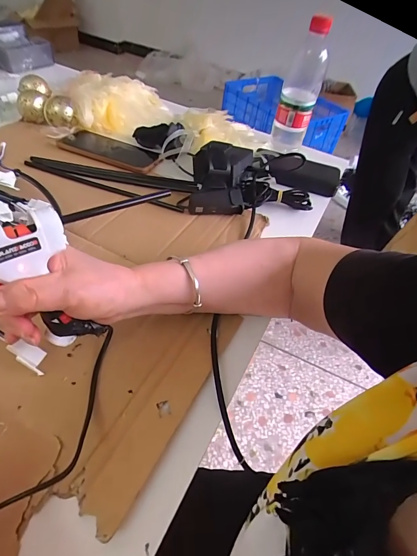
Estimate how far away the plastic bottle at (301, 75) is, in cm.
57.1
